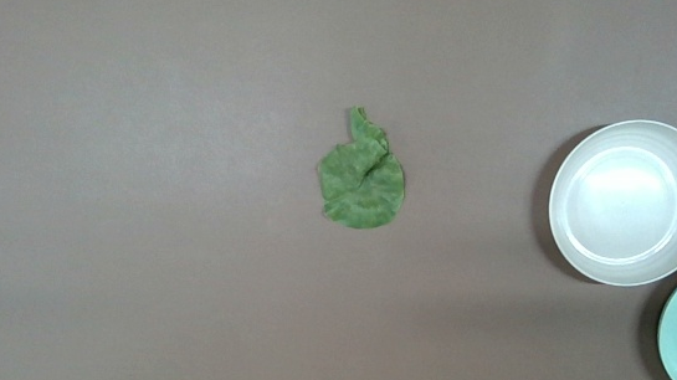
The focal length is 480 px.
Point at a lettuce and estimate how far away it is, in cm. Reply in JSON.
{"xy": [360, 185], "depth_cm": 59.0}
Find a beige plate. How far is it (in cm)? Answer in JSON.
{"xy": [632, 203], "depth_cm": 58.3}
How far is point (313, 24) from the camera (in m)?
0.569
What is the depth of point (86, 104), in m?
0.588
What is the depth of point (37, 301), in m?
0.625
